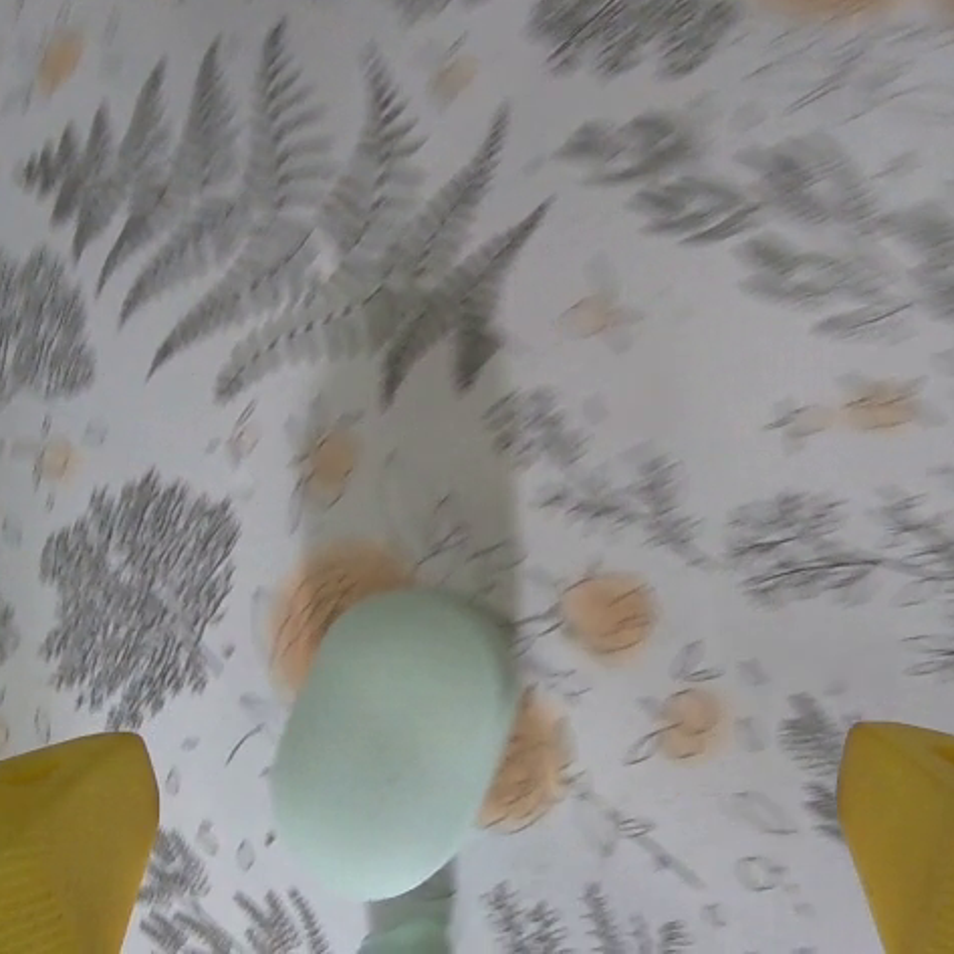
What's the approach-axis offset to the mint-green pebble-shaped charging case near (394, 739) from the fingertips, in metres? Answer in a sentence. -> Measured along the approach axis, the fingertips are short of the mint-green pebble-shaped charging case near (394, 739) by 0.043 metres.
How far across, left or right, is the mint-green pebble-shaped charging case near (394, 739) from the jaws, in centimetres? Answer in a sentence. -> Lining my fingers up with the mint-green pebble-shaped charging case near (394, 739) takes a sideways move of 1.8 centimetres to the left.
